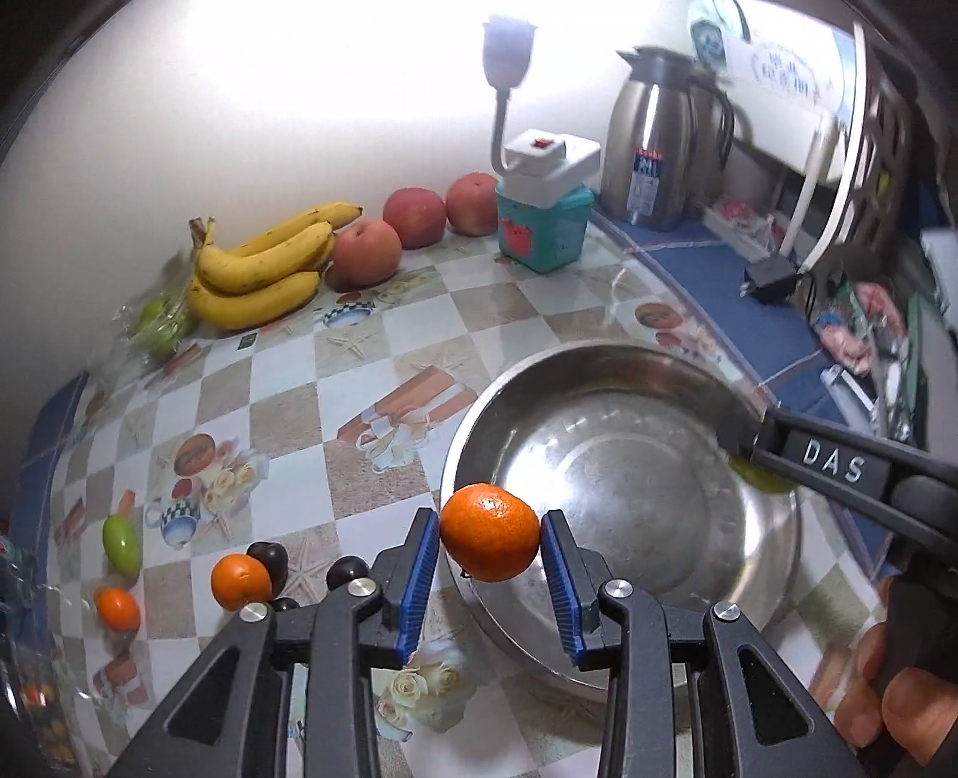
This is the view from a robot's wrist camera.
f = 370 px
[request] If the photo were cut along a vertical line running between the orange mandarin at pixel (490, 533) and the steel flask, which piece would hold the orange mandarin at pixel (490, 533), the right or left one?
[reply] left
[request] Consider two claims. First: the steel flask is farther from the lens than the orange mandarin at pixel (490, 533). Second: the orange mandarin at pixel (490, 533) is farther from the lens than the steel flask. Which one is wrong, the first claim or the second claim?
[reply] the second claim
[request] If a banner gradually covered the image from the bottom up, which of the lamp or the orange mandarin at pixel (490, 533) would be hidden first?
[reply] the orange mandarin
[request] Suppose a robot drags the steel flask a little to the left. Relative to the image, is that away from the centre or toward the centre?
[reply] toward the centre
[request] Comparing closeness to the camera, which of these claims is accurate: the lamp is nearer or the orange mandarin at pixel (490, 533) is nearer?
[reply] the orange mandarin is nearer
